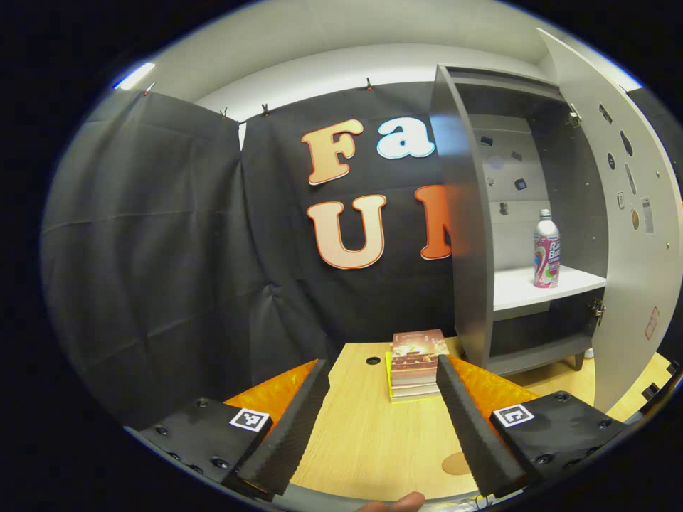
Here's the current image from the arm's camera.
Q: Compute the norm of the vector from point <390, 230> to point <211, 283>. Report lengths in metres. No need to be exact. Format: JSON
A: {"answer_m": 0.71}
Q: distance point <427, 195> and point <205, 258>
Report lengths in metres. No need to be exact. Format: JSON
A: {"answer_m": 0.86}
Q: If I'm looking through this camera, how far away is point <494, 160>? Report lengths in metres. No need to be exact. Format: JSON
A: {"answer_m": 0.54}
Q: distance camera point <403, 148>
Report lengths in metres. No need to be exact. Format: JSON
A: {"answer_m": 0.80}
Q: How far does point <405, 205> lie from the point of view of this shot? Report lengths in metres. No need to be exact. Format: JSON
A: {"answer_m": 0.81}
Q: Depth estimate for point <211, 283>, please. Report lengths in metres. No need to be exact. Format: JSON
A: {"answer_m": 0.74}
